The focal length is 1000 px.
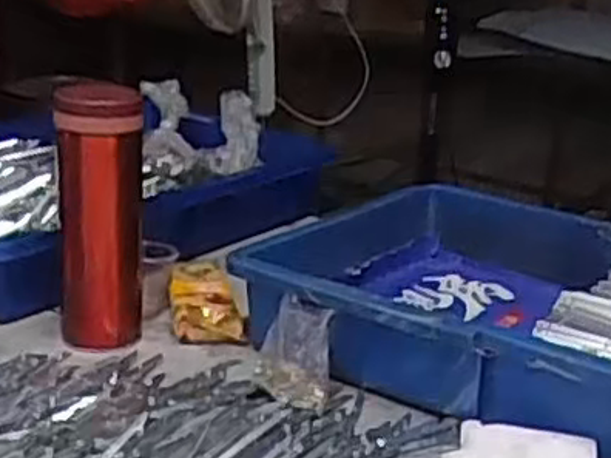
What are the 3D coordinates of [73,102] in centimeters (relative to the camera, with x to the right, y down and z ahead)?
(-15.0, -8.2, 65.9)

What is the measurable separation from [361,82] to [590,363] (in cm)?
154.5

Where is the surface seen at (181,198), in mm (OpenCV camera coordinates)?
(-105, -26, 854)

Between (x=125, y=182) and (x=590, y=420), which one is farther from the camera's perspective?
(x=125, y=182)

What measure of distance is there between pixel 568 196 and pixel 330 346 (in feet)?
5.07

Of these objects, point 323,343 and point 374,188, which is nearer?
point 323,343

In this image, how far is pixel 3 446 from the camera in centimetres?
51.9

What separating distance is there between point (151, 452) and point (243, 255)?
18.9 centimetres

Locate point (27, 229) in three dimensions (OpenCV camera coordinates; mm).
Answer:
(-209, 0, 762)

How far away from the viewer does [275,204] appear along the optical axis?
93.8 centimetres

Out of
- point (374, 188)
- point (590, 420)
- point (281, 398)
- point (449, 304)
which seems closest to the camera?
point (590, 420)

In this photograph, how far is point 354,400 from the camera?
25.84 inches

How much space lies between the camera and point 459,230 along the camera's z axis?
2.828ft

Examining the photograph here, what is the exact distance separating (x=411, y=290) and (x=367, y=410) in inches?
7.97

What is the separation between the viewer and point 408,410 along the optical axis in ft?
2.10

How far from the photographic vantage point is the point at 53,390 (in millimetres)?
615

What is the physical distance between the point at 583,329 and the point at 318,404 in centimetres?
18.3

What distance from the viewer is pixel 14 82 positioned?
2.67m

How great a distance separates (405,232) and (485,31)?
1124 mm

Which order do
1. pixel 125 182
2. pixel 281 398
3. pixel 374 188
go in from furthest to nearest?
pixel 374 188 > pixel 125 182 > pixel 281 398

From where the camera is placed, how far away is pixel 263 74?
6.876 ft

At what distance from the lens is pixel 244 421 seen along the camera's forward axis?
57.0 centimetres
